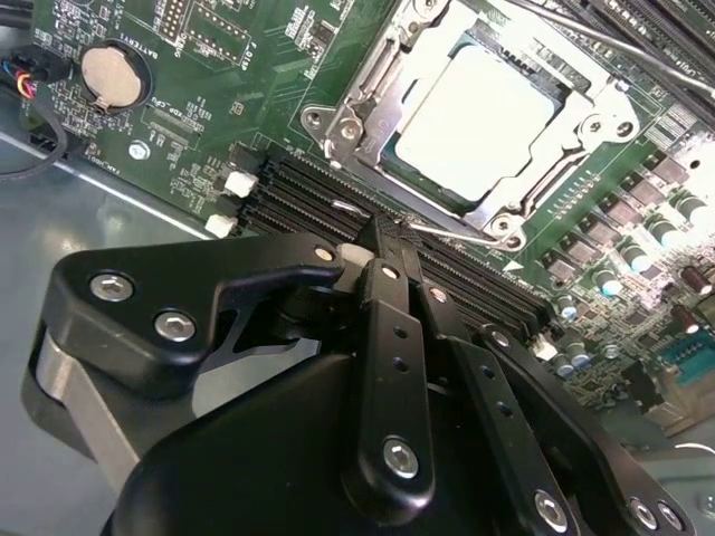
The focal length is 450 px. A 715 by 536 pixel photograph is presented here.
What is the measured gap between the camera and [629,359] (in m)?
0.217

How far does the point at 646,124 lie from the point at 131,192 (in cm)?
19.3

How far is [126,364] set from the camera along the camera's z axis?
6.6cm

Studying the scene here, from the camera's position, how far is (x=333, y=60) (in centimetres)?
14.7

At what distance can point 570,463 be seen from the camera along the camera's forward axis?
9.2 cm

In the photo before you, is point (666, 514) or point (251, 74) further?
point (251, 74)

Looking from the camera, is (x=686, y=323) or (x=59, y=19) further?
(x=686, y=323)

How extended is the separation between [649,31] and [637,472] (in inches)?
5.06

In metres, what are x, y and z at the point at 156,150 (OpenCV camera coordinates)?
(-0.076, -0.045, 0.170)

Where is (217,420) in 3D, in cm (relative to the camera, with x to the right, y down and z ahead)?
(-2.0, 2.2, 6.3)

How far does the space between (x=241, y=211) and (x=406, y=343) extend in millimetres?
100

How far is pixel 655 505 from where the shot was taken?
81 mm

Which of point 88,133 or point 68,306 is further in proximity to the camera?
point 88,133

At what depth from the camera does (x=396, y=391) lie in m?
0.075

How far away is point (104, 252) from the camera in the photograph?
0.251 ft

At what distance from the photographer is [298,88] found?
0.153 metres

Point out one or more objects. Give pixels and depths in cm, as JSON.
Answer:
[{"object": "cpu cover", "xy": [480, 112], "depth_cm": 14.6}, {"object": "locking lever", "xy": [453, 233], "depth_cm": 18.2}]

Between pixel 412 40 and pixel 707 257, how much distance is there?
15.1 centimetres
